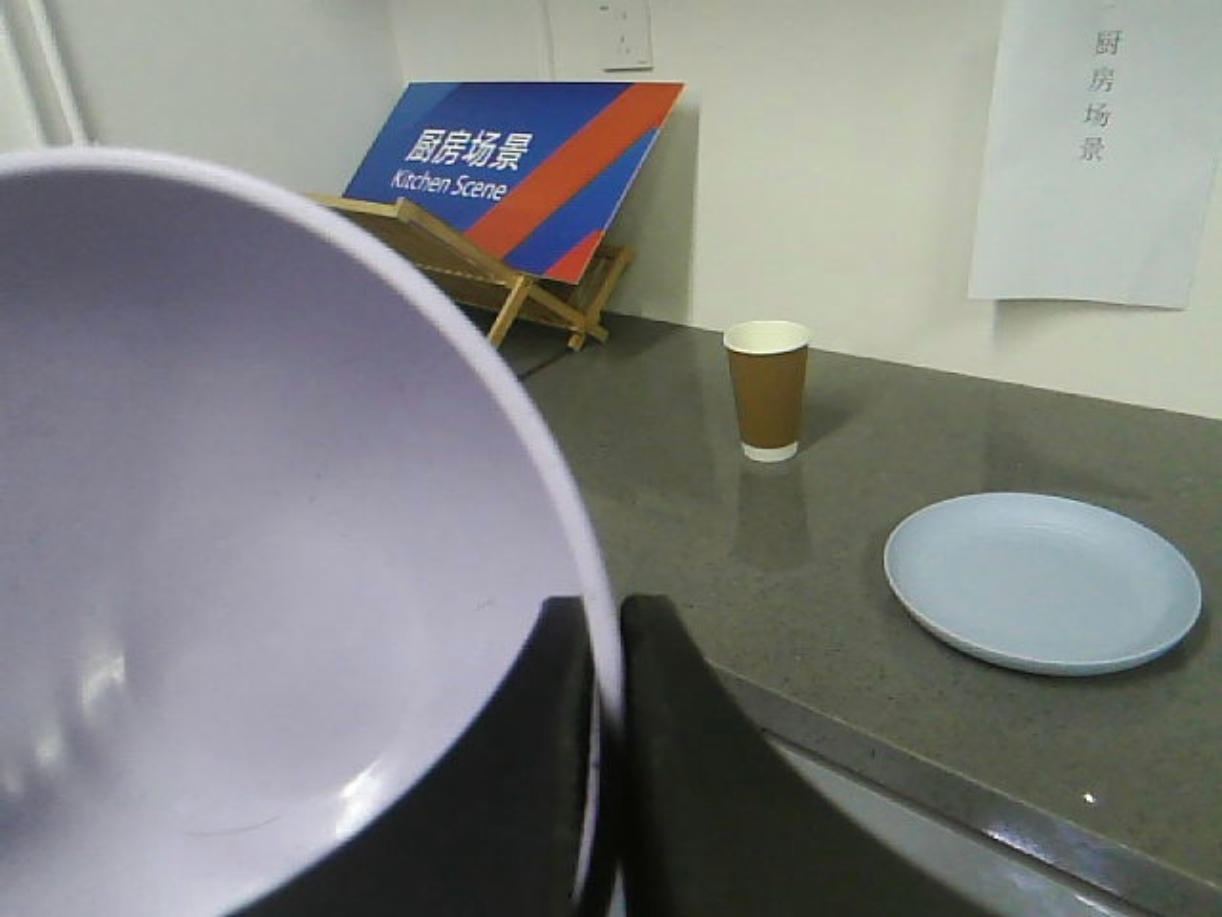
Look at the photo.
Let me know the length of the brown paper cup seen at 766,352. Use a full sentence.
Taking its longest dimension, the brown paper cup seen at 766,352 measures about 0.148 meters.

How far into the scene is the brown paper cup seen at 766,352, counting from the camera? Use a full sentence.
The depth of the brown paper cup seen at 766,352 is 0.997 meters.

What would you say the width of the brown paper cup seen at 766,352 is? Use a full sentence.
The brown paper cup seen at 766,352 is roughly 0.069 meters across.

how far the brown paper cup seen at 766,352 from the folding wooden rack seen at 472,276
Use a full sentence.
Going straight from the brown paper cup seen at 766,352 to the folding wooden rack seen at 472,276 covers 0.436 meters.

